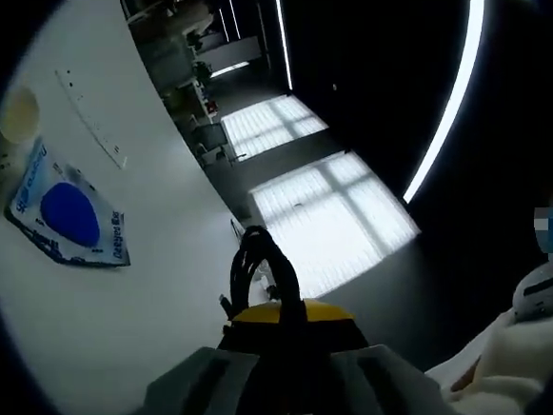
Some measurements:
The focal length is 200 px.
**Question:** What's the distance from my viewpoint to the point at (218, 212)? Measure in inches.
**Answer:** Roughly 45 in

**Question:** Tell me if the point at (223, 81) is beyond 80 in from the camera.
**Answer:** Yes

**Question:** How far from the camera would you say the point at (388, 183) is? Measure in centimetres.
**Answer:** Roughly 266 cm

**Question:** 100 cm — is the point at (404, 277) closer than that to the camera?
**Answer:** No

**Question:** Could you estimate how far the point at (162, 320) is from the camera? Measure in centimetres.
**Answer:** Roughly 27 cm

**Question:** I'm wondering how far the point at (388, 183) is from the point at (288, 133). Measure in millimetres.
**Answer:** Roughly 1954 mm

